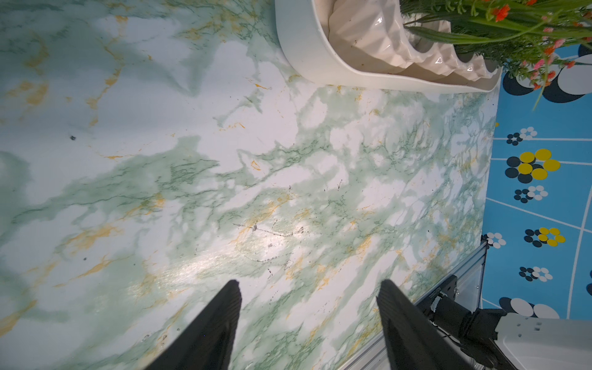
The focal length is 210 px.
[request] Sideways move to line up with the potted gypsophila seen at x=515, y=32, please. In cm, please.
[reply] It's 19.3 centimeters right.
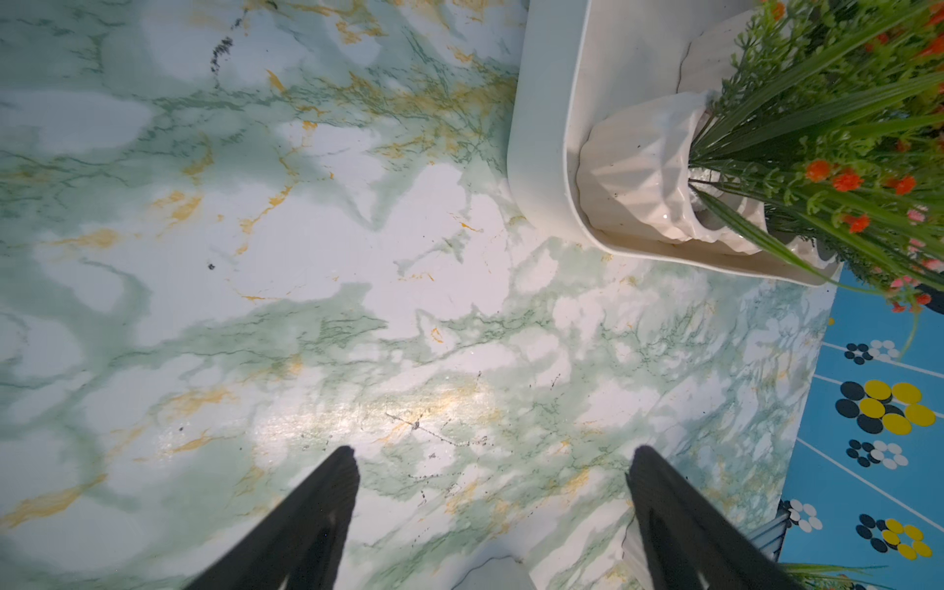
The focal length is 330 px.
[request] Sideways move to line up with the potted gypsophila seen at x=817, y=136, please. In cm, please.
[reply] It's 16.0 centimeters right.
